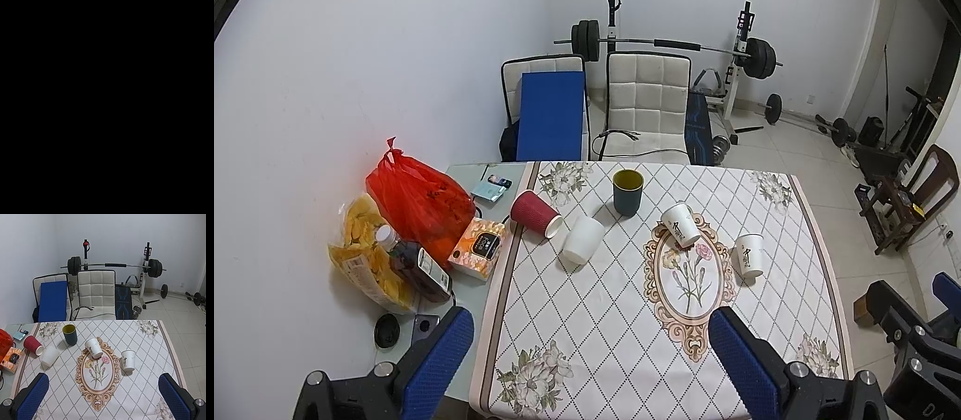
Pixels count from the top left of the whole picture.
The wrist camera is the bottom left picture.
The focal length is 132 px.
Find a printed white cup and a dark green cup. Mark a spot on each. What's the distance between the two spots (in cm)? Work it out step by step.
Printed white cup: pixel (94, 348), depth ≈ 66.6 cm
Dark green cup: pixel (69, 334), depth ≈ 67.8 cm
Difference across the image ≈ 14.7 cm
Depth difference = 67.8 − 66.6 = 1.2 cm
Total distance = √(difference across the image² + depth difference²) = √(14.7² + 1.2²) = 14.7 cm
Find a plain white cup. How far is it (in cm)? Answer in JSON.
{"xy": [50, 356], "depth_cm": 62.8}
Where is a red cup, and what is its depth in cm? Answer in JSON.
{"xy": [33, 345], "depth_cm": 65.8}
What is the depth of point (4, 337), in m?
0.646
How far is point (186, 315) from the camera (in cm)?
217.3
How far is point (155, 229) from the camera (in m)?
1.610
